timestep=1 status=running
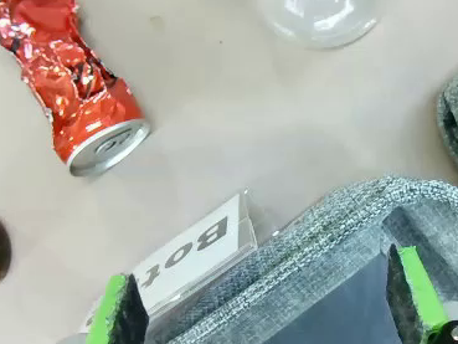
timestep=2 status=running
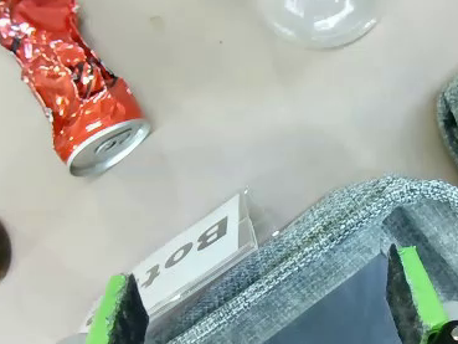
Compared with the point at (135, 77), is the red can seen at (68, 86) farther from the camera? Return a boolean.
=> false
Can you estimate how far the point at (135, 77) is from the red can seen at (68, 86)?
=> 49 mm
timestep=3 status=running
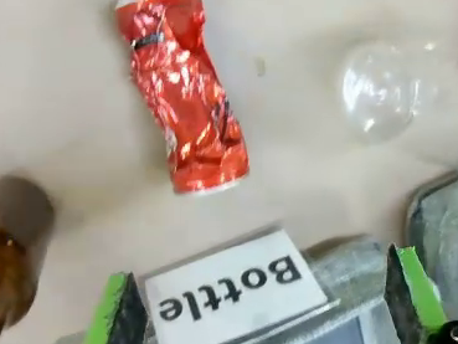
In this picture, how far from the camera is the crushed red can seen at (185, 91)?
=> 264 mm
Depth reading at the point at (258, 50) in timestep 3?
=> 309 mm
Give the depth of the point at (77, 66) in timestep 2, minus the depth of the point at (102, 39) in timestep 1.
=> -42 mm
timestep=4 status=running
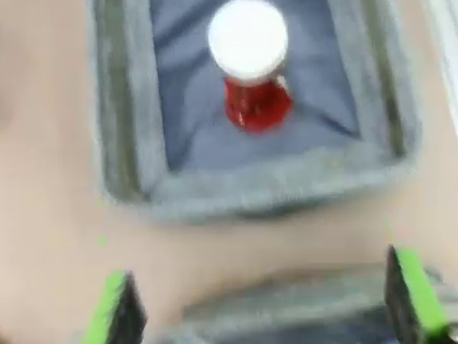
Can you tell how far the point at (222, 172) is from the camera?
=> 360 mm
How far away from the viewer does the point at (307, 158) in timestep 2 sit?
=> 249 mm
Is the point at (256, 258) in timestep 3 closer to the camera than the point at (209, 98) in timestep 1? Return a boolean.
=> false
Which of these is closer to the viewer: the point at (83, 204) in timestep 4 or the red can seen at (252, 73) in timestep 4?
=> the red can seen at (252, 73) in timestep 4
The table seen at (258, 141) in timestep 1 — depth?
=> 255 mm
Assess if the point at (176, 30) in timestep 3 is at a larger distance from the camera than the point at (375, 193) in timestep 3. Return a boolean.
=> false
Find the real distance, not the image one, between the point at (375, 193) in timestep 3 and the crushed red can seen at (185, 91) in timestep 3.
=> 186 mm
